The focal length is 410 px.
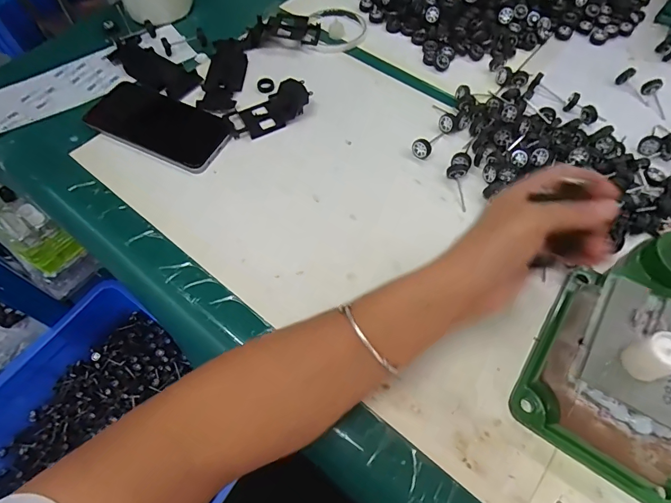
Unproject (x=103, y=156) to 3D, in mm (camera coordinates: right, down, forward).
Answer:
(-252, -103, 443)

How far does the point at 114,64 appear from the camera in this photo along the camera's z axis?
506 millimetres

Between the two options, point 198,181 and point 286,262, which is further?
point 198,181

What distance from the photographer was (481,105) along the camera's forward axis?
0.451 m

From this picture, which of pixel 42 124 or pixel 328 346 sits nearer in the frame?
pixel 328 346

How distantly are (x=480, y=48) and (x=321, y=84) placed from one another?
0.207 metres

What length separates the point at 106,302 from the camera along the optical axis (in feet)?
2.802

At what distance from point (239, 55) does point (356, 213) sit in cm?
26.6

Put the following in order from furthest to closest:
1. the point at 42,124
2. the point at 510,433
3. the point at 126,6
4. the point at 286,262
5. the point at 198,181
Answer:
the point at 126,6 > the point at 42,124 > the point at 198,181 > the point at 286,262 > the point at 510,433

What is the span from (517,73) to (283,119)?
0.895 ft

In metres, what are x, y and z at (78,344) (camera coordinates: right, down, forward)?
(-0.547, 0.199, 0.869)

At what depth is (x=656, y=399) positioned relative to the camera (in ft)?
0.917

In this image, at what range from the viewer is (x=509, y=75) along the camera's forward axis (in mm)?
476

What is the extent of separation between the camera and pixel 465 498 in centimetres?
28.6

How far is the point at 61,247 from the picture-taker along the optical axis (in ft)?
2.410

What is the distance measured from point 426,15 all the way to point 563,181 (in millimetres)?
336

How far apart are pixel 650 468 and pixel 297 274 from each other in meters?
0.283

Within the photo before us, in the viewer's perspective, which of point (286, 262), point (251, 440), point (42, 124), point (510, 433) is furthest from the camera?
point (42, 124)

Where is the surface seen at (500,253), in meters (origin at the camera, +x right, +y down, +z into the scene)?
(0.106, 0.001, 0.268)

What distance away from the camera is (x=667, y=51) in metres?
0.505

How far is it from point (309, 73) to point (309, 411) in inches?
15.01

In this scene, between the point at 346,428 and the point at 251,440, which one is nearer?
the point at 251,440

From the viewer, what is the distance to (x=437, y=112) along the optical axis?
45.7 centimetres
